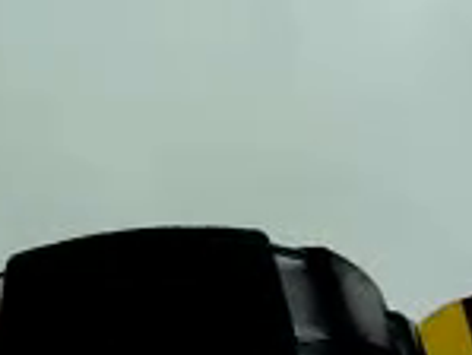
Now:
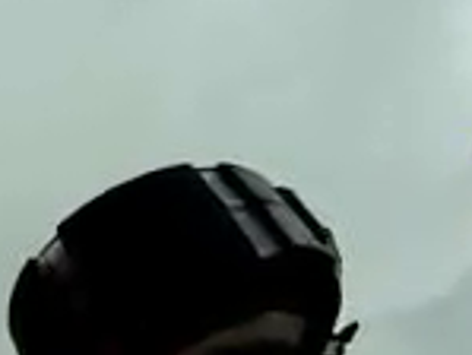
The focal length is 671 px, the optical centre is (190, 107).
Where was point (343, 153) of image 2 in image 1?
[469, 243]
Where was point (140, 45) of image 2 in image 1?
[280, 29]
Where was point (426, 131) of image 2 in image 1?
out of view
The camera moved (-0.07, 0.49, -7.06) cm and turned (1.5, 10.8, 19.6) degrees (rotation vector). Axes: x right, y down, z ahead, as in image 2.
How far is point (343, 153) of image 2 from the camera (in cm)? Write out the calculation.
Match in image 1: (469, 243)
Lens distortion: too large to triangulate
Depth by eye ~ 33.7 cm
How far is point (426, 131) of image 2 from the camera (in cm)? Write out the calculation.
Match in image 1: out of view, so can't triangulate
Depth by eye ~ 37.0 cm
